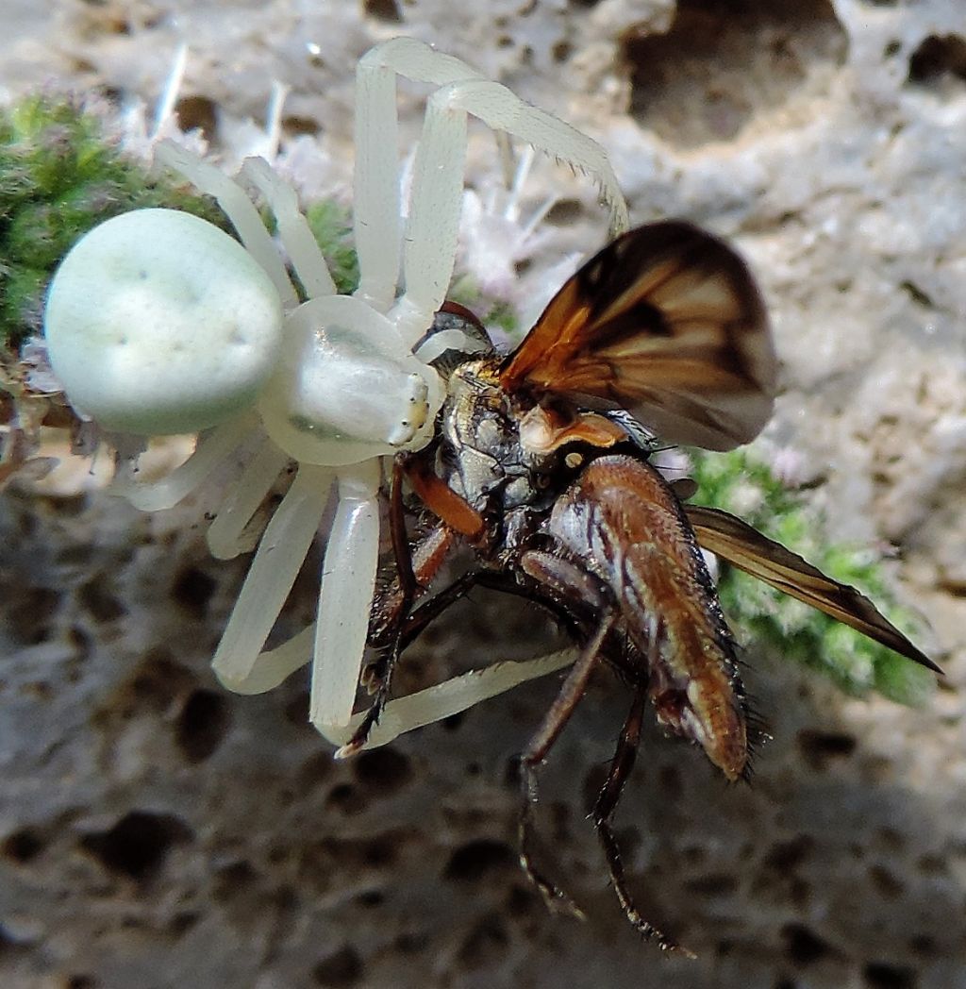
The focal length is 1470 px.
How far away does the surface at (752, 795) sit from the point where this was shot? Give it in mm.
around 33 mm
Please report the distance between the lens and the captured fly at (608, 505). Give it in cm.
around 2.4 cm
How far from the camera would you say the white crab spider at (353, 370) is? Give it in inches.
around 1.0 in
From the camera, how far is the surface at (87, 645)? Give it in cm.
around 3.0 cm
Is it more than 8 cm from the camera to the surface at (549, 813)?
no
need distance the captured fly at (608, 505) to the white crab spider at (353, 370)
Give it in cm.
around 0.5 cm
